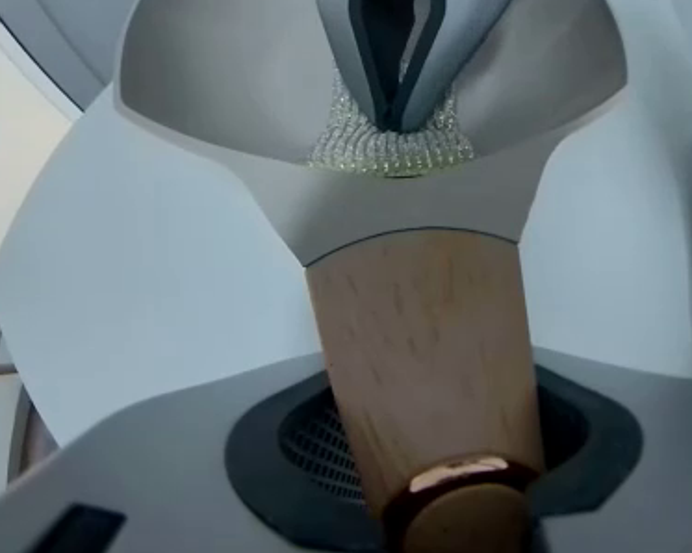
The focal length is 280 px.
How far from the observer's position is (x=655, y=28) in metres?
0.14

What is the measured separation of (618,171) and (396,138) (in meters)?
0.20

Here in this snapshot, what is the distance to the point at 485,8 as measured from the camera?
3.02 inches

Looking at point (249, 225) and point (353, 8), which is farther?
point (249, 225)

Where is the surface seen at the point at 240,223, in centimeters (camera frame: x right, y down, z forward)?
(-6.6, -3.0, 17.4)

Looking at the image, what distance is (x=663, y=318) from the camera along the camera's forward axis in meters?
0.13

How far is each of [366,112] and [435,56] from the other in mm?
54

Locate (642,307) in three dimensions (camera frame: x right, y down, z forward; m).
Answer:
(0.209, 0.038, 0.137)

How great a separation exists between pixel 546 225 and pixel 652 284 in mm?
105

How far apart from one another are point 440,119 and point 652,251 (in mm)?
201

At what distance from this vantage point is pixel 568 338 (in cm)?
14.8

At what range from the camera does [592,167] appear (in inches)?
6.07

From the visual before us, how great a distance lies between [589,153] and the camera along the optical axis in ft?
0.51

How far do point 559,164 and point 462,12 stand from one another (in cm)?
14.3

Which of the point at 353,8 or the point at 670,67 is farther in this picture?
the point at 670,67

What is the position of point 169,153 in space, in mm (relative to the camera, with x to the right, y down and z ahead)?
(-137, -83, 192)

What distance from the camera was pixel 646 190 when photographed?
0.14 meters

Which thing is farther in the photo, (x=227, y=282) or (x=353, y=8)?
(x=227, y=282)

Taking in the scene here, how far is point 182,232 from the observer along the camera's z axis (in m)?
0.18

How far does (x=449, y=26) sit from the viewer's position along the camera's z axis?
9.0cm

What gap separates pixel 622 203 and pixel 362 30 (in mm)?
230
